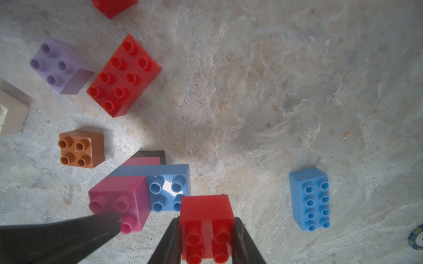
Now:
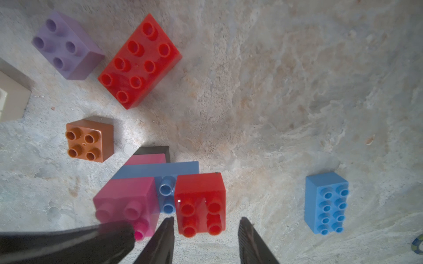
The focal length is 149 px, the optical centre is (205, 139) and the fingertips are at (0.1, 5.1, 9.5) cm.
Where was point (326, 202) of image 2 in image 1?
[309, 196]
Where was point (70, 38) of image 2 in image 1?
[62, 58]
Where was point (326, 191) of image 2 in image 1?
[307, 185]
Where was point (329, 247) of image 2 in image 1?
[323, 246]
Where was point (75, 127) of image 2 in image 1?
[67, 136]
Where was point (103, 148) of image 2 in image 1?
[93, 155]
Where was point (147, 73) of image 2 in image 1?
[129, 84]
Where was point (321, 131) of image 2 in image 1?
[297, 128]
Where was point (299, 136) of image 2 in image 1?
[277, 134]
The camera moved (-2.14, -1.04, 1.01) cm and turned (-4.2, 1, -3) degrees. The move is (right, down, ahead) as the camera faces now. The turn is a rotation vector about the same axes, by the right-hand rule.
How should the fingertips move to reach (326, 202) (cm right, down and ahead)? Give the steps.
Match in image 1: (309, 196)
Lens distortion: small
Without the rotation = (309, 196) rotated by (4.2, -1, 3) degrees = (300, 188)
Shift in x = 300 - 326 = -26 px
Pixels from centre = 300 - 205 = 95 px
Depth = (focal length * move right - pixels from centre * move ahead) / shift = (149 * (-2.14) - 95 * 1.01) / (-26) = (-318.86 - 95.95) / (-26) = -414.81 / (-26) = 16.0 cm
Right of the camera ~ 13.1 cm
Down from the camera ~ 6.3 cm
From the fingertips = (right, down, depth) - fingertips = (13.1, 6.3, 16.0) - (0.1, 5.1, 9.5) = (13.0, 1.2, 6.5) cm
Would the fingertips close on that exact spot? no
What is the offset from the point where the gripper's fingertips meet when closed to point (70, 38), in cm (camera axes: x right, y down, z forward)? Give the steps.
Match in image 1: (62, 58)
Lens distortion: small
Without the rotation = (62, 58) rotated by (4.2, -1, 3) degrees = (55, 34)
Shift in x = 55 - 70 = -15 px
Pixels from centre = 55 - 205 = -150 px
Depth = (focal length * move right - pixels from centre * move ahead) / shift = (149 * (-2.14) - (-150) * 1.01) / (-15) = (-318.86 - (-151.5)) / (-15) = -167.36 / (-15) = 11.2 cm
Right of the camera ~ -10.1 cm
Down from the camera ~ -7.2 cm
From the fingertips = (right, down, depth) - fingertips = (-10.1, -7.2, 11.2) - (0.1, 5.1, 9.5) = (-10.2, -12.3, 1.7) cm
Would the fingertips close on that exact spot? no
